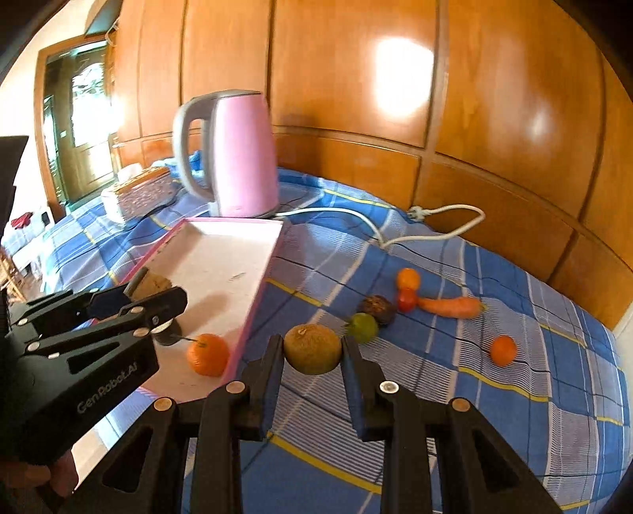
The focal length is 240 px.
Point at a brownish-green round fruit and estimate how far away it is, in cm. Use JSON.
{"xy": [313, 350], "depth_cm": 10.5}
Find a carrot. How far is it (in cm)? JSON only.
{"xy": [462, 307], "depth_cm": 27.2}
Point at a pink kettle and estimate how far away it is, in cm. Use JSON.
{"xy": [240, 186], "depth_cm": 37.8}
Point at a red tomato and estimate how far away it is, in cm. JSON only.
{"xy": [407, 299], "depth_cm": 28.2}
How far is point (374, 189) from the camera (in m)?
0.49
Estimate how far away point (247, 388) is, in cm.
7.7
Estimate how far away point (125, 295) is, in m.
0.12
